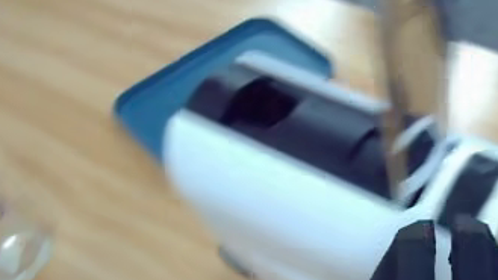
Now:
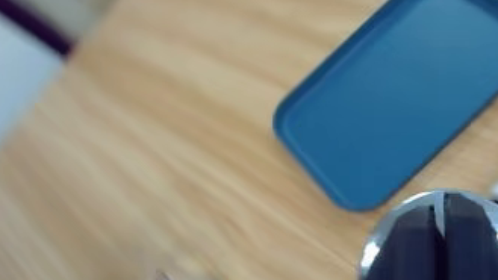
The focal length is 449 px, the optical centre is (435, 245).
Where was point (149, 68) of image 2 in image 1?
out of view
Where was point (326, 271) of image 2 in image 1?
[152, 220]
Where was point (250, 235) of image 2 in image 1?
[82, 195]
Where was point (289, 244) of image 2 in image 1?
[120, 201]
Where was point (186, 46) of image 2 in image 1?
[38, 49]
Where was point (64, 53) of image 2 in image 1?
out of view
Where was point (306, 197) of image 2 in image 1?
[140, 167]
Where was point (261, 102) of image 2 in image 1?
[104, 95]
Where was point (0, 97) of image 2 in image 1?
out of view
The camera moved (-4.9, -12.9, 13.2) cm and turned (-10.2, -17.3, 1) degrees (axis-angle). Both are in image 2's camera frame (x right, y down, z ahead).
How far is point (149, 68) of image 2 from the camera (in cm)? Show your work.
Match in image 1: out of view, so can't triangulate
Estimated depth ≈ 53.3 cm
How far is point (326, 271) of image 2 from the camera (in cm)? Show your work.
Match in image 1: (152, 220)
Lens distortion: small
With the camera's turn undone = (152, 220) rotated by (10.2, 17.3, -1) degrees = (310, 149)
Shift in y = 149 − 271 = -122 px
Pixels from centre = 149 − 245 = -96 px
Depth = (focal length × move down − pixels from centre × move ahead) / shift = (449 × (-12.9) − (-96) × 13.2) / (-122) = (-5792.1 − (-1267.2)) / (-122) = -4524.9 / (-122) = 37.1 cm
